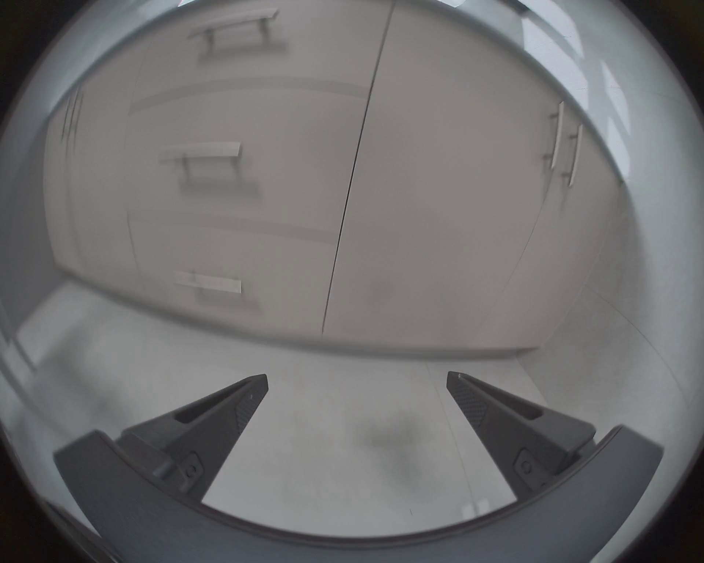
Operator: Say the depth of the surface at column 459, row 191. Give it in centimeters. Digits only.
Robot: 25.6
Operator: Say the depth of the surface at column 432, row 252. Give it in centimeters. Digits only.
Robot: 30.7
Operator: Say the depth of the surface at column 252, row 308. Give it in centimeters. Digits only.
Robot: 34.8
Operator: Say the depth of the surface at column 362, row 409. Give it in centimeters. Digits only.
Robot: 36.9
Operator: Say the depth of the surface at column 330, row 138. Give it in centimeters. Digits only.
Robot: 21.4
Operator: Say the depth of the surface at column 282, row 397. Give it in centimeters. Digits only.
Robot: 35.4
